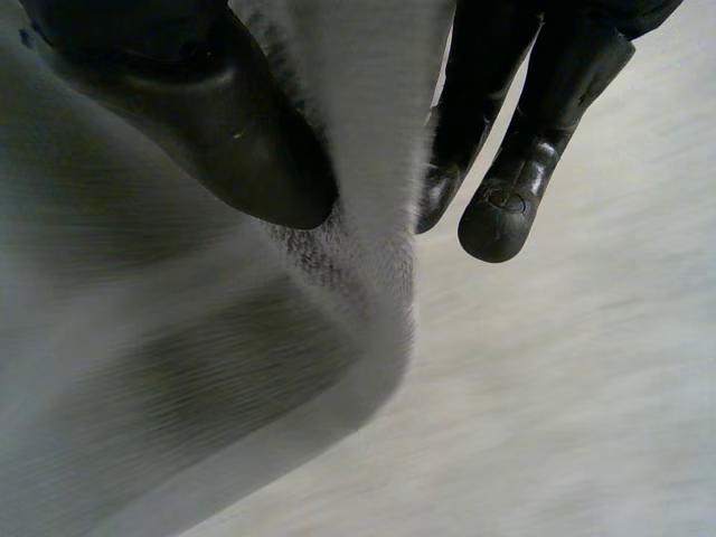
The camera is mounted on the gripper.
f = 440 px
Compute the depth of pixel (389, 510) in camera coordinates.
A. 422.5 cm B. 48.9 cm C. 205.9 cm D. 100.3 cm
B
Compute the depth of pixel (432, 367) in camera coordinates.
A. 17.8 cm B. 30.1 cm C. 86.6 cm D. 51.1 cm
D
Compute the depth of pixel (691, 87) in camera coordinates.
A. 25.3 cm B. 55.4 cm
B
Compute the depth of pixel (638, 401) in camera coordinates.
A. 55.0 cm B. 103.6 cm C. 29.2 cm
A
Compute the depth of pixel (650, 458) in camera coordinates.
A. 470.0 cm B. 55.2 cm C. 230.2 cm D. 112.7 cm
B
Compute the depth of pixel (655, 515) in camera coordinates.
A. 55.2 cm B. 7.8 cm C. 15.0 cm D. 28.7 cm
A
